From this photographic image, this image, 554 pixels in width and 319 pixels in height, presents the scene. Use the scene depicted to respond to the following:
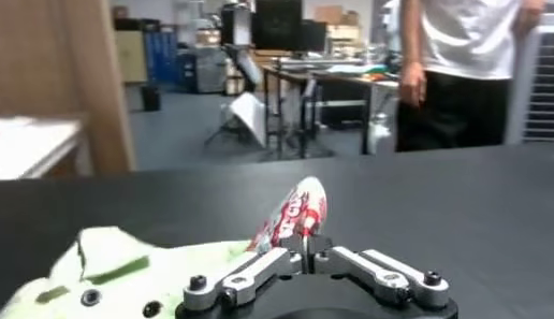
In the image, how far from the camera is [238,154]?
3.28m

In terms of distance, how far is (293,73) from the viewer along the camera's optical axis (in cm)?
250.9

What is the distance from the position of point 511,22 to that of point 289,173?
960 millimetres

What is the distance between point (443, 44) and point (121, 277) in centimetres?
113.1

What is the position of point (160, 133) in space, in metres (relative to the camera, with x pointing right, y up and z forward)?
(-1.286, 0.286, 3.962)

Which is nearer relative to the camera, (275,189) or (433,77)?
(275,189)

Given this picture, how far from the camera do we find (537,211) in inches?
18.55

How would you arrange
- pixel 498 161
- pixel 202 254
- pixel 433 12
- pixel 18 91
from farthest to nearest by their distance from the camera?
pixel 18 91, pixel 433 12, pixel 498 161, pixel 202 254

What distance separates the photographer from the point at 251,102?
3.55 meters

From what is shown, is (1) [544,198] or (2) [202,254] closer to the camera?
(2) [202,254]

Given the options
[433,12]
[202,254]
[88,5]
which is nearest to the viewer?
[202,254]

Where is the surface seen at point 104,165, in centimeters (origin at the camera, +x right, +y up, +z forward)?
(-56.1, -2.1, 117.1)

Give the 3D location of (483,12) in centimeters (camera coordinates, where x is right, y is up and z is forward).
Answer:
(62.4, 44.3, 103.1)

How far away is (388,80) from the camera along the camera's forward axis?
5.885ft

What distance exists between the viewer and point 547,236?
410 millimetres

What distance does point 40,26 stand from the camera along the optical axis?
1221 millimetres

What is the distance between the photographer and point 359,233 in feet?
1.39

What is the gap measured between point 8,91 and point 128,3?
7.01m

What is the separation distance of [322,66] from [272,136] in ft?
3.39

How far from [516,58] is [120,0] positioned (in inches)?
307.73

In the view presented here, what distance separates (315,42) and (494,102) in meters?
3.18

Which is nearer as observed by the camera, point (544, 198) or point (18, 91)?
point (544, 198)

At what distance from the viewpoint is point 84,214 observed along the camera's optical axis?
475 mm
